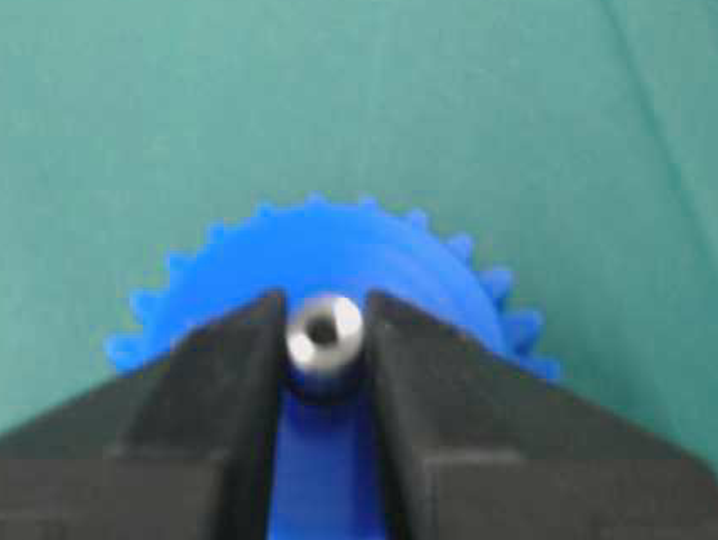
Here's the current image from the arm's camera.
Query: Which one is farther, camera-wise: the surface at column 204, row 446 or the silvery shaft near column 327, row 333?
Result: The silvery shaft near column 327, row 333
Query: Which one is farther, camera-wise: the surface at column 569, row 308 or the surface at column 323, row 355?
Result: The surface at column 569, row 308
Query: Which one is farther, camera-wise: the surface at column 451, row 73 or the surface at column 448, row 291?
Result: The surface at column 451, row 73
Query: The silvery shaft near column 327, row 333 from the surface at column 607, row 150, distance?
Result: 11.7 cm
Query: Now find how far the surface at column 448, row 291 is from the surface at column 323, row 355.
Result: 4.2 cm
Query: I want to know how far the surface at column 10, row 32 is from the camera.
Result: 25.7 cm
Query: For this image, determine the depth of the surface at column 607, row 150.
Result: 24.2 cm
